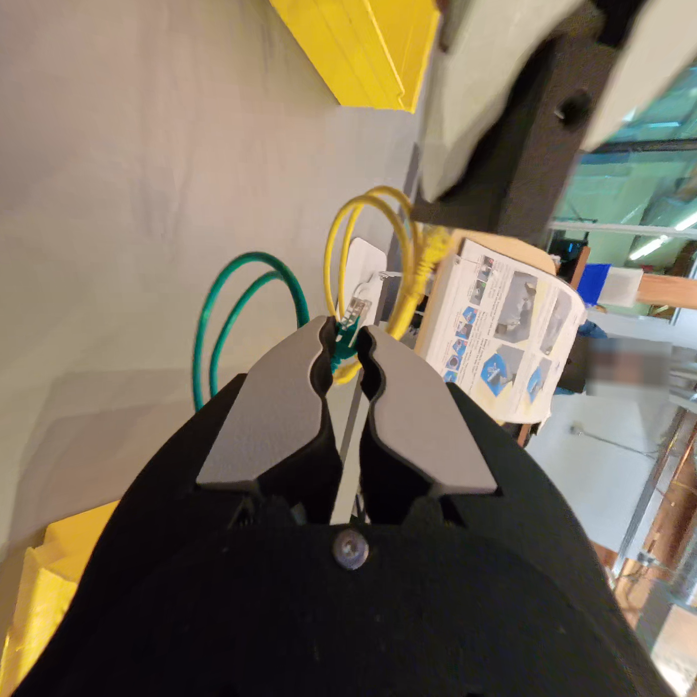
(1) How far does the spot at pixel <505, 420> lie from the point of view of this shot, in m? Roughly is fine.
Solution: ~0.56 m
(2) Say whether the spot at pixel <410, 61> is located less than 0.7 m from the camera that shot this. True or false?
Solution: true
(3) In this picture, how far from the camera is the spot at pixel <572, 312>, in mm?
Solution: ~602 mm
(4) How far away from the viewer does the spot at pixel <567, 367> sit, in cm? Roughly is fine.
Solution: ~168 cm
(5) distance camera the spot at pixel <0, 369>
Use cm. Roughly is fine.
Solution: ~19 cm
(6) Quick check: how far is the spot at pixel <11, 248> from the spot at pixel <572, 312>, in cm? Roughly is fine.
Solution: ~79 cm
